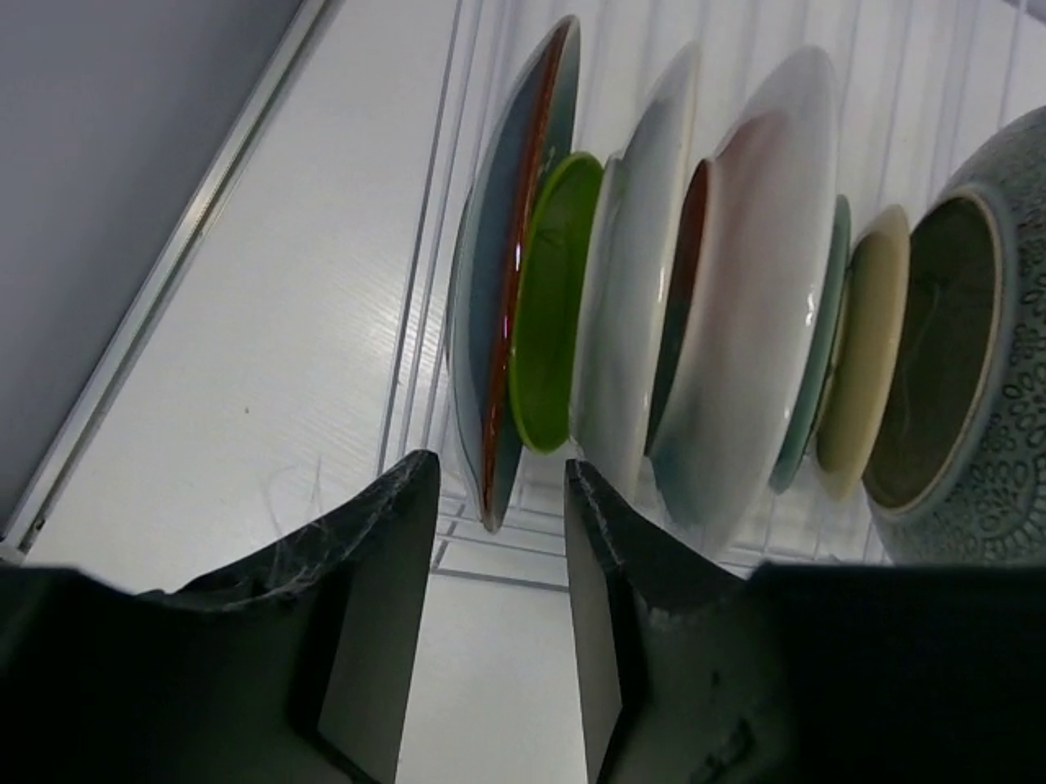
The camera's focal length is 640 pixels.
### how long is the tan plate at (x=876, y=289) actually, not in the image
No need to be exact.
14cm.

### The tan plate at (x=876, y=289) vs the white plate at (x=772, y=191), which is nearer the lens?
The white plate.

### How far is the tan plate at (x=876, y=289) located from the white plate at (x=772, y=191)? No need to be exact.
10cm.

